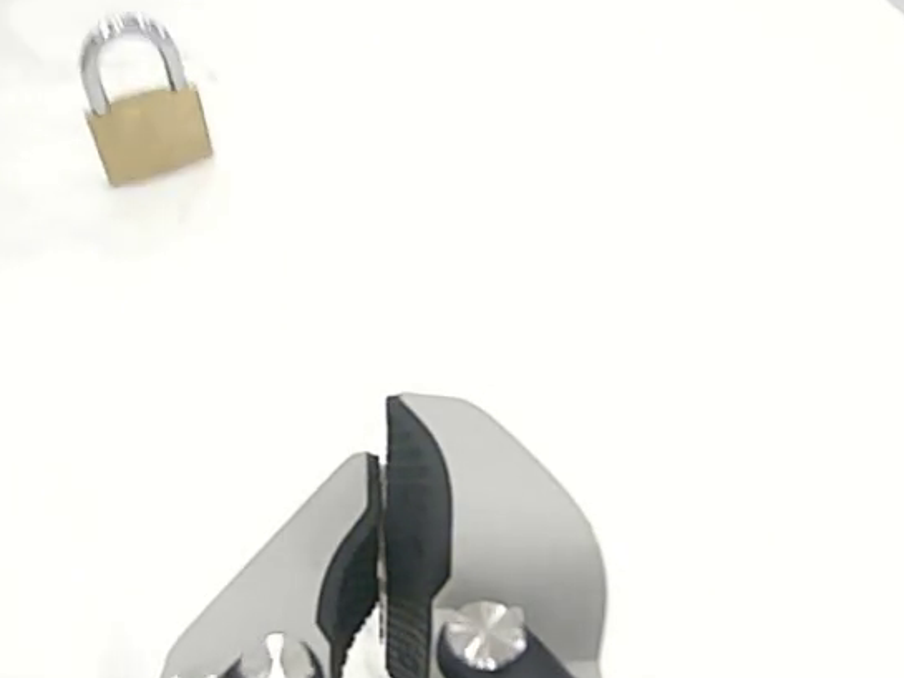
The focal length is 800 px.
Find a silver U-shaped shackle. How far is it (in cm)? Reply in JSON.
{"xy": [90, 67], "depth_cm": 34.1}
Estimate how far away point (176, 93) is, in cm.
32.9
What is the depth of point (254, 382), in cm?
27.3
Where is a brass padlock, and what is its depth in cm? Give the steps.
Position in the image: (156, 133)
Edge pixels: (89, 111), (185, 81)
Size in the image = √((185 - 89)² + (111 - 81)²) = 101 px
Actual size ≈ 4.4 cm
Distance from the camera = focal length · actual size / size in the image = 800 · 4.4 / 101 = 34.9 cm
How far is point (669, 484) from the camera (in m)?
0.238
